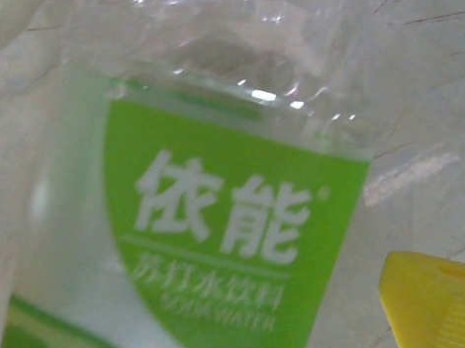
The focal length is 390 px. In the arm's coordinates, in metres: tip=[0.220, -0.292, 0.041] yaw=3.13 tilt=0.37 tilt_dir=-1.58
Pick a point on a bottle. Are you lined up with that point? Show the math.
Bottle: at (203, 175)
Going straight down, the gripper lands at: (186, 273)
Offset right in the image ~ 0.003 m
Offset up in the image ~ 0.031 m
Image right, in the arm's axes = (cos(yaw), sin(yaw)) = (cos(3.13), sin(3.13)) = (-1.000, 0.012)
Image up, in the arm's axes = (-sin(yaw), cos(yaw)) = (-0.012, -1.000)
Move = offset right * image right + offset up * image up = 0.003 * (-1.000, 0.012) + 0.031 * (-0.012, -1.000) = (-0.003, -0.031) m
New position = tip + move = (0.220, -0.292) + (-0.003, -0.031) = (0.217, -0.323) m
Length of the move = sqrt((-0.003)**2 + (-0.031)**2) = 0.031 m
Lined up (within 0.02 m)? 0.031 >= 0.02, so no
